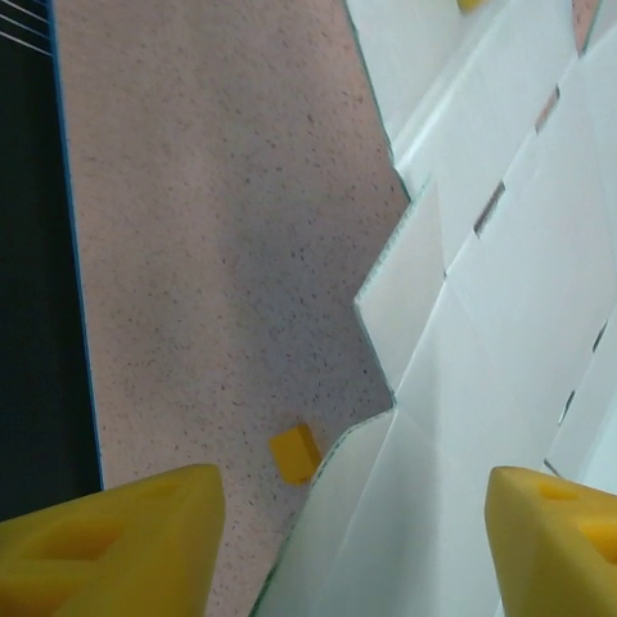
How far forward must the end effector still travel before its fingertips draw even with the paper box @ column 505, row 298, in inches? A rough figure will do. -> That'd be 3 inches.
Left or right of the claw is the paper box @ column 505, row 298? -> Right, that's it.
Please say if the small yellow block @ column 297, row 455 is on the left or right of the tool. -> Hmm, left.
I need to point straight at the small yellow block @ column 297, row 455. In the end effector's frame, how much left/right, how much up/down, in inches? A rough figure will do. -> It's 2 inches left and 8 inches down in the gripper's frame.
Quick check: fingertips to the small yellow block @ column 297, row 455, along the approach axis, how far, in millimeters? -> 228 millimeters along the approach axis.
